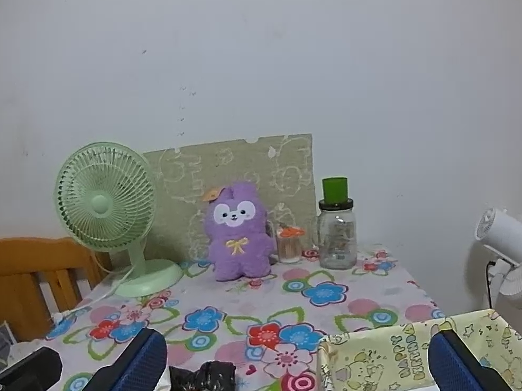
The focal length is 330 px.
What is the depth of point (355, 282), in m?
0.62
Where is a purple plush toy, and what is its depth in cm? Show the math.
Position in the image: (241, 247)
Edge pixels: (207, 235), (265, 226)
Span in pixels = √((265 − 207)² + (235 − 226)²) = 59 px
Actual span ≈ 12.7 cm
Depth = focal length × actual span / span in pixels = 330 × 12.7 / 59 = 71.0 cm
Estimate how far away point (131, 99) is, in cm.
66.4
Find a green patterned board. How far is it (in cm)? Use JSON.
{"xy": [277, 163], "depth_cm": 75.0}
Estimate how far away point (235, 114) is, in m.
0.70
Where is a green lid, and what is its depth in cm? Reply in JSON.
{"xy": [336, 192], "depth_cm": 64.1}
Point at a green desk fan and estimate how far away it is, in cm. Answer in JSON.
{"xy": [107, 182], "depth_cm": 51.0}
